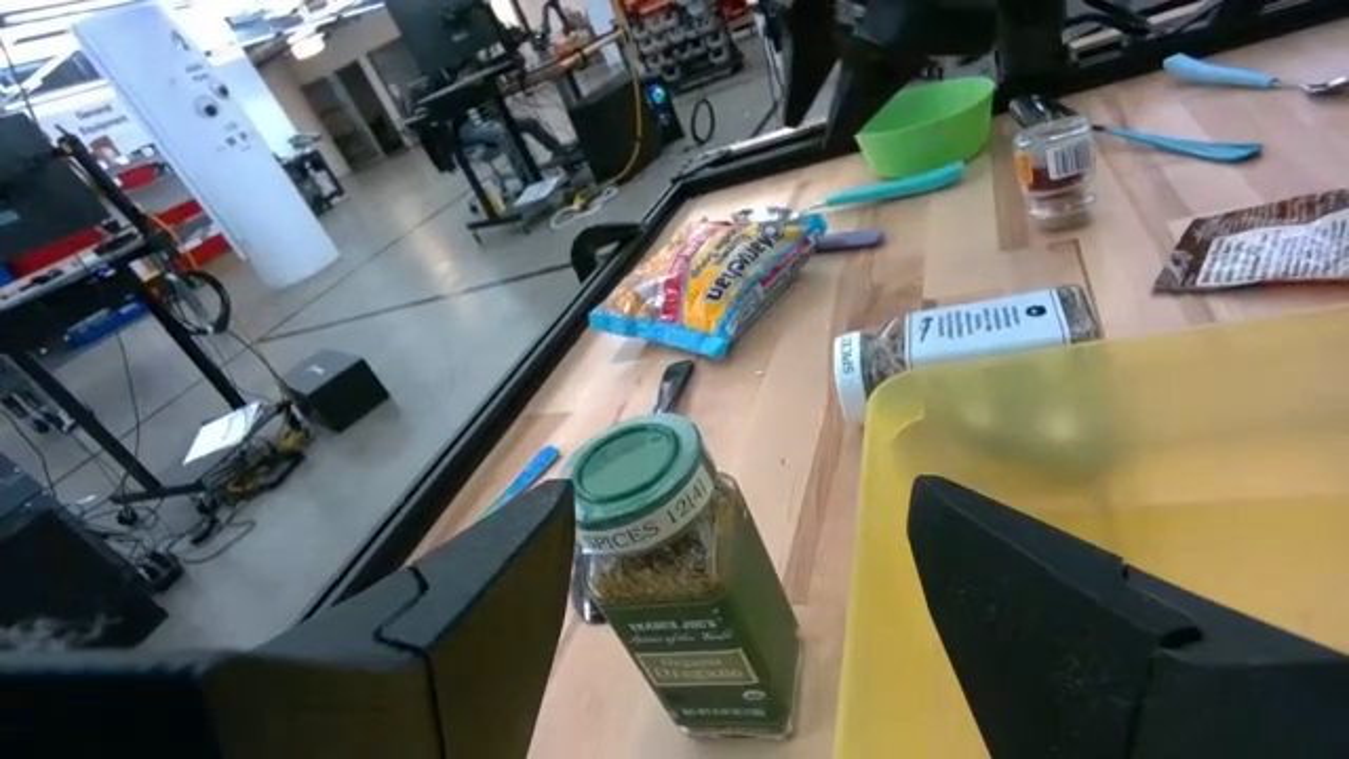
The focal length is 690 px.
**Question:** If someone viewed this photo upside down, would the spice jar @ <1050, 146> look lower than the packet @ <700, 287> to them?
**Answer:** yes

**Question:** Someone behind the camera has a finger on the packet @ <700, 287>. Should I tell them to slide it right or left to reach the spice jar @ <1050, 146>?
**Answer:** right

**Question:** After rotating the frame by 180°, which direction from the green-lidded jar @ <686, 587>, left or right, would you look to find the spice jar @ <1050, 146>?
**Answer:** left

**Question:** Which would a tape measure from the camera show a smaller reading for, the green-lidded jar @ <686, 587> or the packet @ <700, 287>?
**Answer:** the green-lidded jar

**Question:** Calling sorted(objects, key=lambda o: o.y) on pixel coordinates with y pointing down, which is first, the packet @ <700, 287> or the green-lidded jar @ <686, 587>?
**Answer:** the packet

